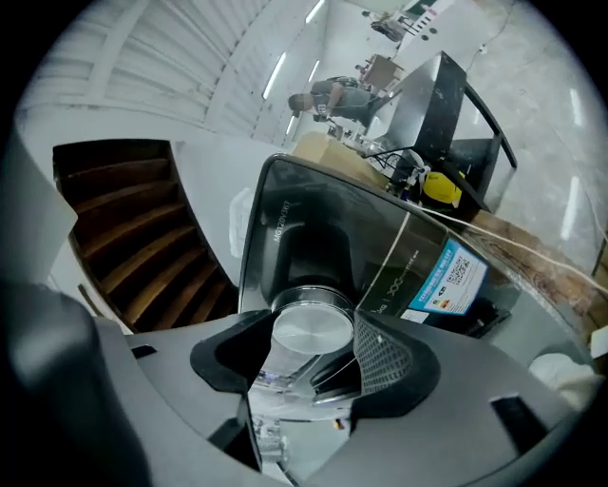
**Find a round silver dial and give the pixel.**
(x=312, y=328)

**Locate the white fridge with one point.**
I can't answer that: there isn't a white fridge in the photo.

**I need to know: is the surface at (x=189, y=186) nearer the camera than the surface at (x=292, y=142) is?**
yep

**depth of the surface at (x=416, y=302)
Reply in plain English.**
Around 10.4 cm.

